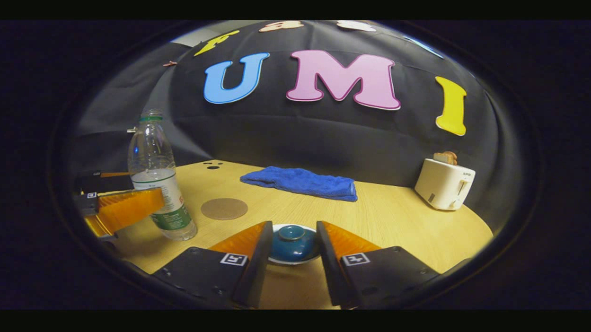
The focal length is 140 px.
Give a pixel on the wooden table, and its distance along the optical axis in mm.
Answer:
(393, 217), 249 mm

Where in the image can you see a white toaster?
(444,184)

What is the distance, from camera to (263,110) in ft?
1.528

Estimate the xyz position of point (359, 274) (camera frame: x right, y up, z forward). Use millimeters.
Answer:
(33, -60, 43)

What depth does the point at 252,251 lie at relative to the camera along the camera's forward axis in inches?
3.05

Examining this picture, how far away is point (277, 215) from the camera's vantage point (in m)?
0.255

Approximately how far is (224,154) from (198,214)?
1.449ft

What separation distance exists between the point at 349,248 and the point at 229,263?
0.081m

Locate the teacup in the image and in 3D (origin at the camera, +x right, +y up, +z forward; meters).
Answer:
[293, 245], at (-0.002, -0.081, 0.111)

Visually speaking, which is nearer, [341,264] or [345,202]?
[341,264]

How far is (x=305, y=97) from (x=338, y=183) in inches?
12.97

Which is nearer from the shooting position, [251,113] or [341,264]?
[341,264]

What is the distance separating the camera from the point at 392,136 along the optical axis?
391 millimetres

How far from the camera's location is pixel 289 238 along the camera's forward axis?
116mm

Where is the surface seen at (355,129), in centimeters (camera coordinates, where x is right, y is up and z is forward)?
(19.4, 13.6, 42.1)

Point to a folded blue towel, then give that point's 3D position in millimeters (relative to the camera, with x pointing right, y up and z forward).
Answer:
[301, 183], at (17, -57, 422)

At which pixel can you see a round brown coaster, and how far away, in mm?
[224, 208], 249 mm

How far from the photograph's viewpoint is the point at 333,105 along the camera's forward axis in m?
0.405

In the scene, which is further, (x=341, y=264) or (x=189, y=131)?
(x=189, y=131)

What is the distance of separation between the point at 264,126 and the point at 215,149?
299 mm

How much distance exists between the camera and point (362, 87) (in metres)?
0.351

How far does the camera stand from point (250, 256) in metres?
0.070
